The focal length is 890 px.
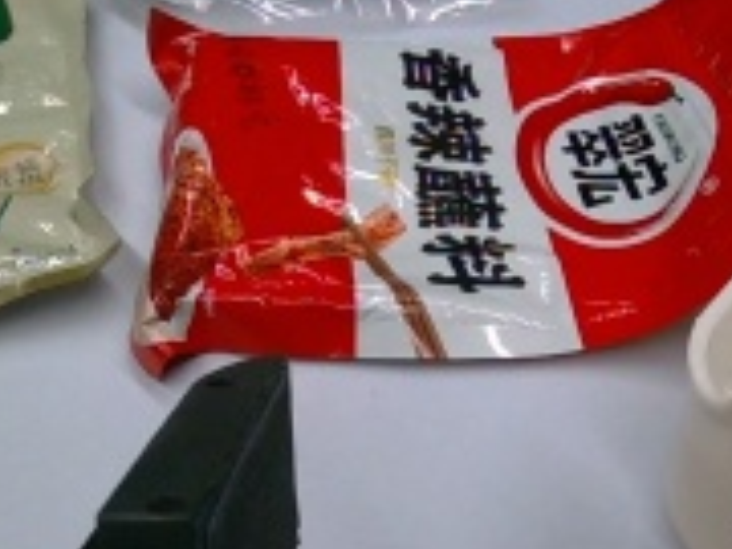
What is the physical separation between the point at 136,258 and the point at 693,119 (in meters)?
0.169

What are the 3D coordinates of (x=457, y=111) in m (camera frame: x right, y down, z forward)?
(0.031, -0.053, 0.293)

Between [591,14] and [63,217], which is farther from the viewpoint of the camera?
[591,14]

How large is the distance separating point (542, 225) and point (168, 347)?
112 mm

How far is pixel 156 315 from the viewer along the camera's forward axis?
0.738 feet

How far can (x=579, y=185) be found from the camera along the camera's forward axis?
27.2 cm

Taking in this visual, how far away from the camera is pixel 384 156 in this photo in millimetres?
273

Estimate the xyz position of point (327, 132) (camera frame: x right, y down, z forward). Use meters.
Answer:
(-0.011, -0.043, 0.275)

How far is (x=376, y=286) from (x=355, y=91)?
84 mm

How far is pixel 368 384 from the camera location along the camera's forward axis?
224 mm

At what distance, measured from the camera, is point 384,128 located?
281mm

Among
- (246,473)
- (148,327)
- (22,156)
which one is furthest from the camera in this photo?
(22,156)

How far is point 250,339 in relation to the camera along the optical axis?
229 millimetres

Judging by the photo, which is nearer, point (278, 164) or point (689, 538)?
point (689, 538)

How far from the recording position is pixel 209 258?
233 mm

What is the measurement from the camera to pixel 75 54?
0.329 meters

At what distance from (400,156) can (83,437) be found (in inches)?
4.85

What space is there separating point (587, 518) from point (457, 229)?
0.315 feet

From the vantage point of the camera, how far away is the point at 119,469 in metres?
0.209

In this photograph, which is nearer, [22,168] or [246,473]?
[246,473]

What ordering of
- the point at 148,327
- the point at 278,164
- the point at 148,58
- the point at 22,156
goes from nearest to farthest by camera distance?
the point at 148,327
the point at 278,164
the point at 22,156
the point at 148,58

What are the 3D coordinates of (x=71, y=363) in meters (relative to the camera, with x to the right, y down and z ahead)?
(-0.075, 0.023, 0.233)

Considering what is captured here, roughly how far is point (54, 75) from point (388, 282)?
15.8cm
